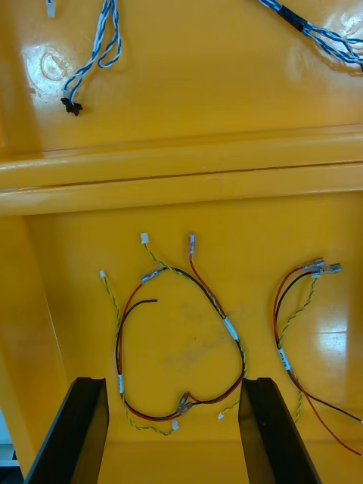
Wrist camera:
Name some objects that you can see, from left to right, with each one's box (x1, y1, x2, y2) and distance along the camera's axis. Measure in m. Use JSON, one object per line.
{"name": "blue and white twisted cable", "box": [63, 0, 122, 107], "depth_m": 0.208}
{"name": "red and black wire harness", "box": [115, 258, 245, 422], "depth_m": 0.296}
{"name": "blue and white twisted cable", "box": [259, 0, 363, 71], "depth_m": 0.194}
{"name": "red and black wire harness", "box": [273, 263, 363, 457], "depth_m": 0.247}

